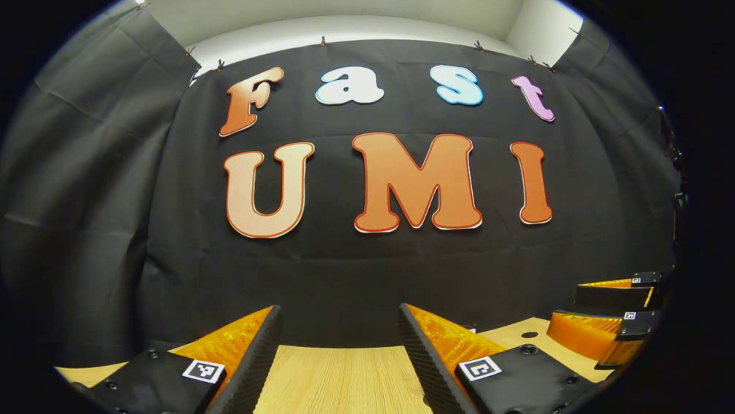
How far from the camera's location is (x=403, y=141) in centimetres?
76.3

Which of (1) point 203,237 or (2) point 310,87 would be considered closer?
(1) point 203,237

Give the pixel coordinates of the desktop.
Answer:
(339, 401)

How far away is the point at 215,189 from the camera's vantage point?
0.733 meters

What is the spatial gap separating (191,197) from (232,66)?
0.860 meters

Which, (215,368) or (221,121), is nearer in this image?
(215,368)

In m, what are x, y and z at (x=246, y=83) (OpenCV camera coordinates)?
(-0.549, -0.688, 0.859)

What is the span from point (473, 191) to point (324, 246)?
0.524m

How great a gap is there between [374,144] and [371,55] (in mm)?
604

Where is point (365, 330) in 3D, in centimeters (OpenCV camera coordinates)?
(0.5, 42.5, 61.9)

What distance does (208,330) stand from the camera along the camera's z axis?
0.582 metres

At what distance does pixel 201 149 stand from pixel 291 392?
1.024 m

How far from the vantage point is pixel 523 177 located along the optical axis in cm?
73.0

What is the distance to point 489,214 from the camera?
0.705 m

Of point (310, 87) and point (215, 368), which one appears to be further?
point (310, 87)

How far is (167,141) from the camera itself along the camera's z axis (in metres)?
0.740

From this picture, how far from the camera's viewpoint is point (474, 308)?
0.633 metres

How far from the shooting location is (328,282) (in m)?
0.653
